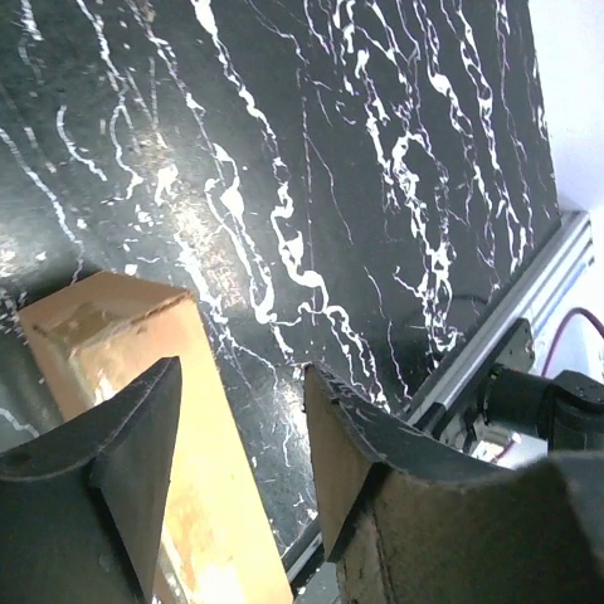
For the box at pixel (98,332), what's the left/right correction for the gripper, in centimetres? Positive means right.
-5.2

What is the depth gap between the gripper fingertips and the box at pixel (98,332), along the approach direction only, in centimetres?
2.5

